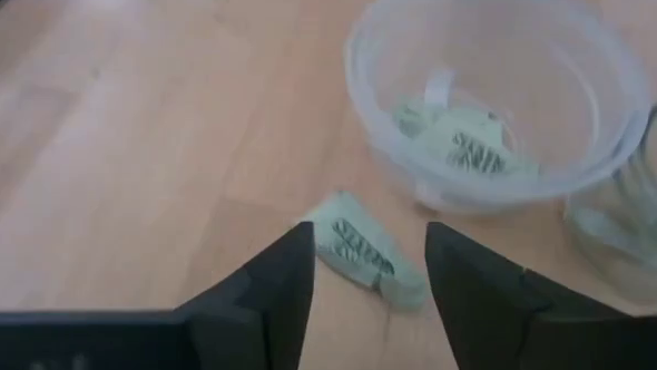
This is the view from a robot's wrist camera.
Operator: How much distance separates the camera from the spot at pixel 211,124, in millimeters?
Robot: I'd estimate 181 millimeters.
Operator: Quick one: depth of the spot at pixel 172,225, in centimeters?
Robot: I'd estimate 15.5 centimeters.
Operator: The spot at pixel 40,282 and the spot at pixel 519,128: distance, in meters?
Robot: 0.220 meters or so.
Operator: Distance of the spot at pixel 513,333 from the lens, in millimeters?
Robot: That's 62 millimeters.
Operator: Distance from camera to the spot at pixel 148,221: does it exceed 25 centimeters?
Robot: no
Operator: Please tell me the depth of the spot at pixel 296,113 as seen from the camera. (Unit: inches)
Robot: About 7.3 inches from the camera.
